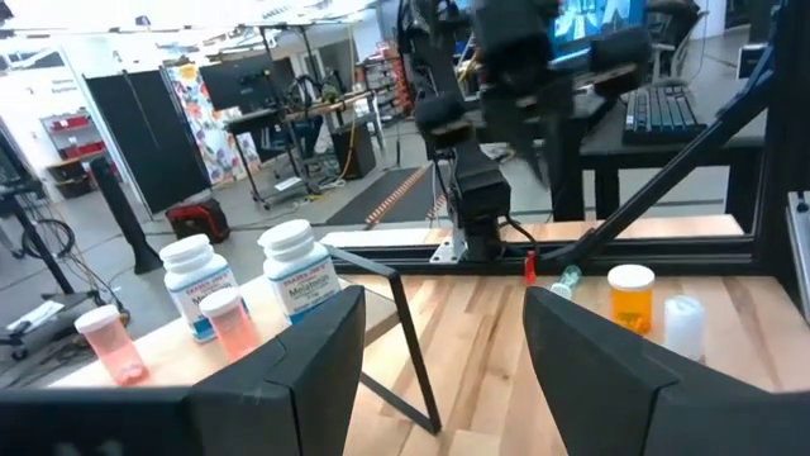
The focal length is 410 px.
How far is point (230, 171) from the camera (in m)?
5.091
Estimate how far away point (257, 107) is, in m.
4.057
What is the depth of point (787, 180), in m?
0.431
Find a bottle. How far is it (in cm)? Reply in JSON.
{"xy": [299, 270], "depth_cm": 31.7}
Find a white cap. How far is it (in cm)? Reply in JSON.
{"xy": [103, 316], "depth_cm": 30.6}
